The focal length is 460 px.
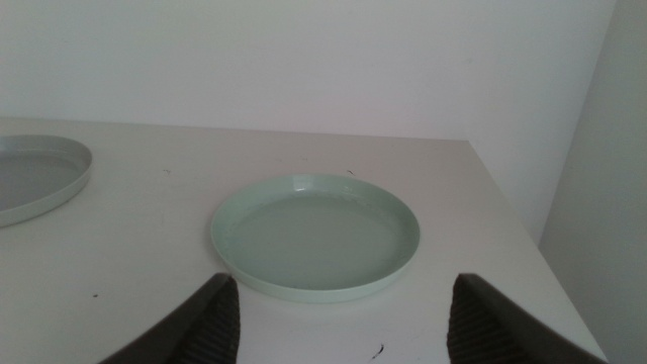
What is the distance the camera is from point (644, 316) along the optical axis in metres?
0.501

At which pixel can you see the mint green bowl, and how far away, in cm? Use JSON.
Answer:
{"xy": [315, 238], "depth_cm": 42.3}

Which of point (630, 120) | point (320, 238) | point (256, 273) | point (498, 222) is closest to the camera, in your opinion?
point (256, 273)

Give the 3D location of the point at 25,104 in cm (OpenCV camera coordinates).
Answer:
(-41.6, -10.6, 64.1)

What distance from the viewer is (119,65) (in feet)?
2.008

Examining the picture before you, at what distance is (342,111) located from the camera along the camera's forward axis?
0.638 m

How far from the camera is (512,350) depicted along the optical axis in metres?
0.085

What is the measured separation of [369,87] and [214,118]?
0.725 feet

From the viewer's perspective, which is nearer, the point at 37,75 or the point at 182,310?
the point at 182,310

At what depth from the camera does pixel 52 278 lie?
36.0 cm

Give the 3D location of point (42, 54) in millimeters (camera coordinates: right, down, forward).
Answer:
(-371, -168, 606)

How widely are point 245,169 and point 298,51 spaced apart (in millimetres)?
175

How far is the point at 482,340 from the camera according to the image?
97 millimetres

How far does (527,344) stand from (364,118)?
574 millimetres

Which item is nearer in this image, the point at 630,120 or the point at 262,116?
the point at 630,120

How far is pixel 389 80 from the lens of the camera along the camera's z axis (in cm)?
61.5

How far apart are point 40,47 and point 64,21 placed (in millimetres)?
51

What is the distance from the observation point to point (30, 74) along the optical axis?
620mm
